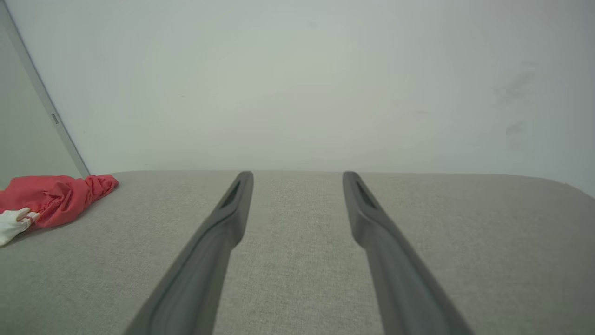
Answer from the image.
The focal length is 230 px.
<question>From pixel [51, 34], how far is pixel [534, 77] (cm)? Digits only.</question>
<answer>135.4</answer>
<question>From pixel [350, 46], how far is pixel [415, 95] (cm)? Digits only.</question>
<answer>19.0</answer>
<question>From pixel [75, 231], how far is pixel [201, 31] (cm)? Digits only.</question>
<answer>52.4</answer>
